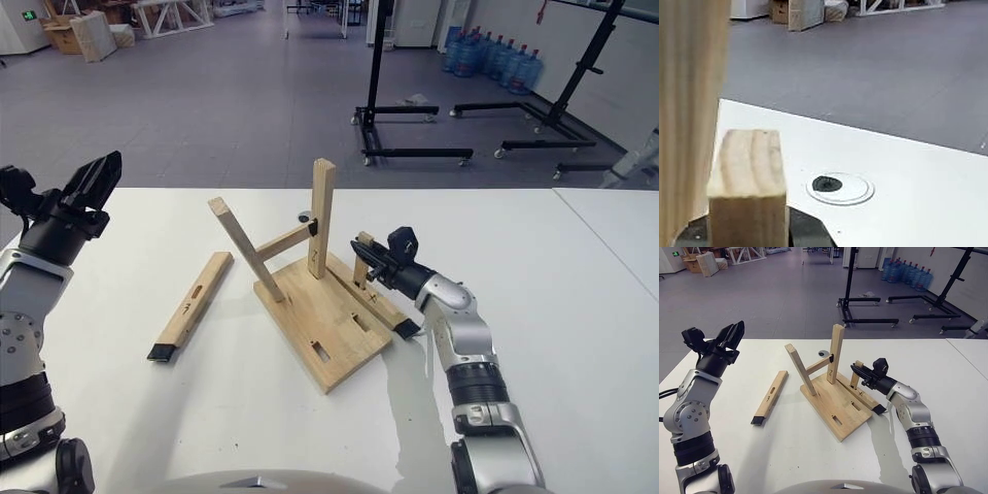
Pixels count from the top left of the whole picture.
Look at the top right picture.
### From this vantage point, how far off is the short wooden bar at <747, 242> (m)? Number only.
0.059

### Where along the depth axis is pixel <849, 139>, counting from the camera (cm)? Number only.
41.0

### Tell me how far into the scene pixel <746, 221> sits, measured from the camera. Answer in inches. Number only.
2.3

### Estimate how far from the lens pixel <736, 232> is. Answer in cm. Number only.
5.9

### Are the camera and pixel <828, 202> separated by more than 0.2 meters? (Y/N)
Y

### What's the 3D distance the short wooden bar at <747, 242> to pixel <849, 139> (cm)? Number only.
35.3

